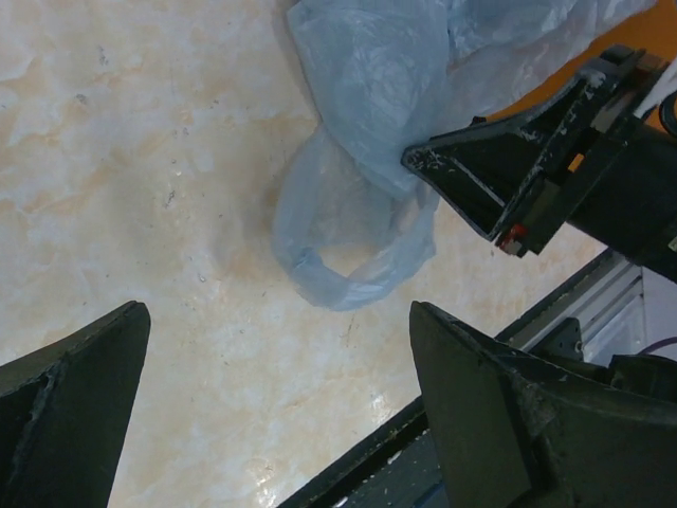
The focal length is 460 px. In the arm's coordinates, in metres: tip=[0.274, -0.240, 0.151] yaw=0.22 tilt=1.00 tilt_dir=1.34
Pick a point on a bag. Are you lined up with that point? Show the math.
Bag: pixel (372, 95)
Where the gripper would land if lowered straight down: (146, 285)
Error right in the image ≈ 0.124 m
Error up in the image ≈ 0.116 m
Image right, in the arm's axes = (cos(yaw), sin(yaw)) = (cos(0.22), sin(0.22)) = (0.976, 0.218)
Image up, in the arm's axes = (-sin(yaw), cos(yaw)) = (-0.218, 0.976)
Move = error right × image right + error up × image up = 0.124 × (0.976, 0.218) + 0.116 × (-0.218, 0.976) = (0.096, 0.140) m
New position = tip + move = (0.274, -0.240) + (0.096, 0.140) = (0.370, -0.100) m
Length of the move = √(0.096² + 0.140²) = 0.170 m
Lined up (within 0.02 m)? 0.170 ≥ 0.02, so no
